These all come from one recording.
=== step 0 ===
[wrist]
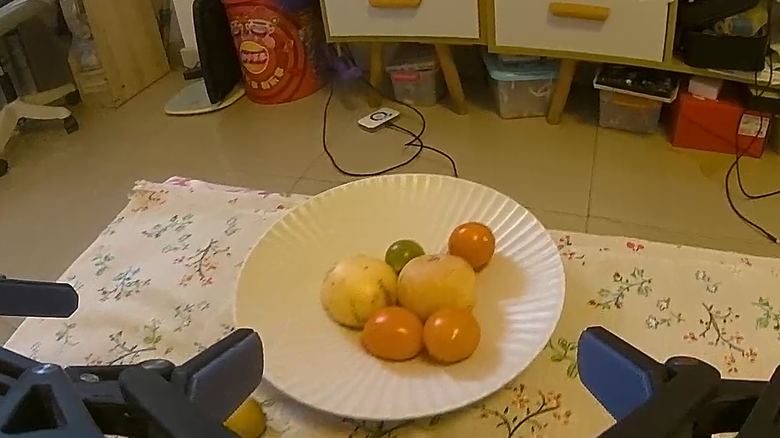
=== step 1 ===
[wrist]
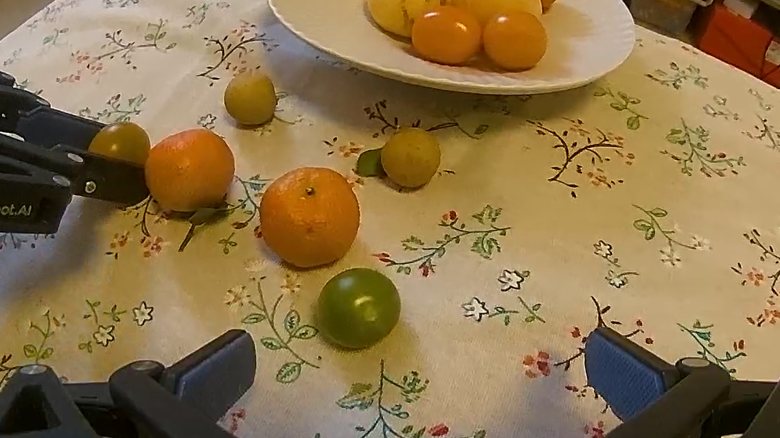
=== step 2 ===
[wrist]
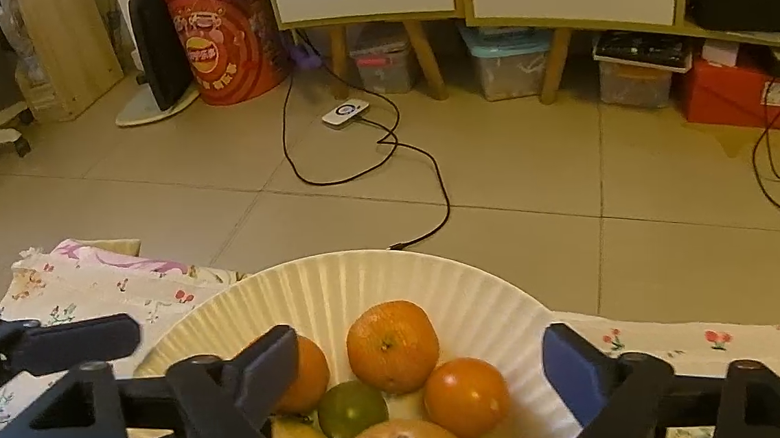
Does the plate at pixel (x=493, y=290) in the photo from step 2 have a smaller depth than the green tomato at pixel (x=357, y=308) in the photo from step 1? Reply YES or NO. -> NO.
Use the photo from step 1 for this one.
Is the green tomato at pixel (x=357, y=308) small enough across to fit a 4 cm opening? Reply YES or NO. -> YES.
